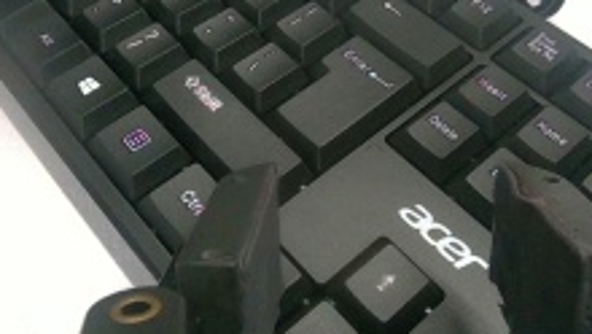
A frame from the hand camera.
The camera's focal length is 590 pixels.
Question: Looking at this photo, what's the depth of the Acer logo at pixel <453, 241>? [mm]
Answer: 129

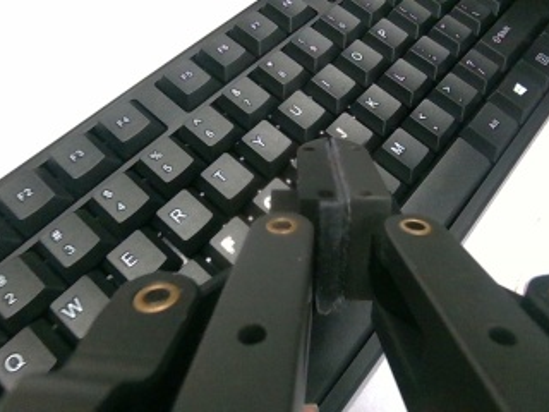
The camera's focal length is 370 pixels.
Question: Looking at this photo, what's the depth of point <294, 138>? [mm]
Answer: 137

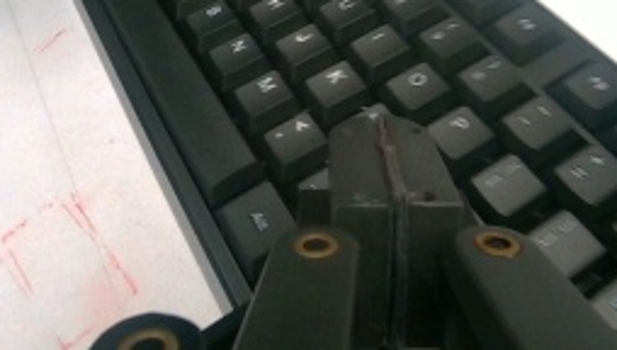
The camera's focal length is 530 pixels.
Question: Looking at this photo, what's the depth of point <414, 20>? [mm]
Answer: 161

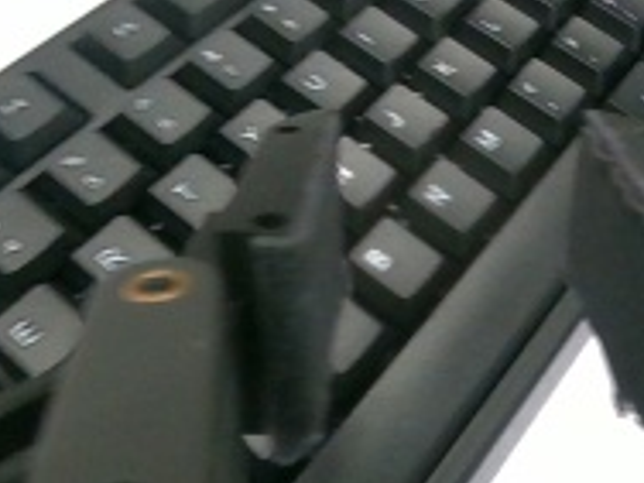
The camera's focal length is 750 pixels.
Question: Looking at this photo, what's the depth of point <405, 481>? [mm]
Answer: 124

